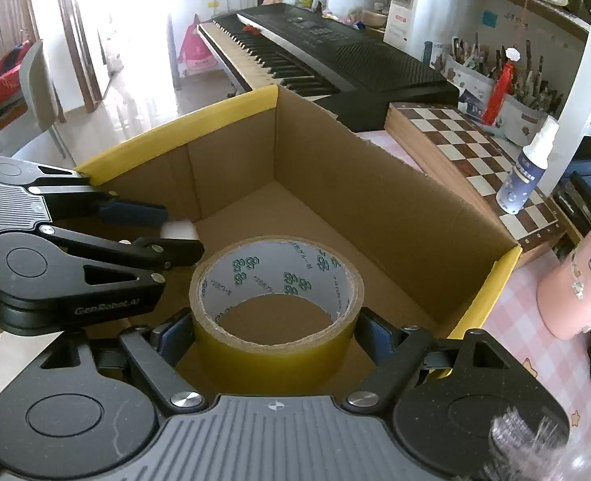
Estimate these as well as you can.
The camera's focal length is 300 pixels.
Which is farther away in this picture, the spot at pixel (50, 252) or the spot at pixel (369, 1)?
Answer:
The spot at pixel (369, 1)
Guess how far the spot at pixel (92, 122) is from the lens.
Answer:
72.6 in
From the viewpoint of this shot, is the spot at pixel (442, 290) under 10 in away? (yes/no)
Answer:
Yes
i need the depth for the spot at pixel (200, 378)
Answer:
7.8 in
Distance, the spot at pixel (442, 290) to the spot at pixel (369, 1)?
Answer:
39.0 in
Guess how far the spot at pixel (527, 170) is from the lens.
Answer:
9.0 in
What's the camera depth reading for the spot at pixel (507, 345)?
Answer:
9.0 in
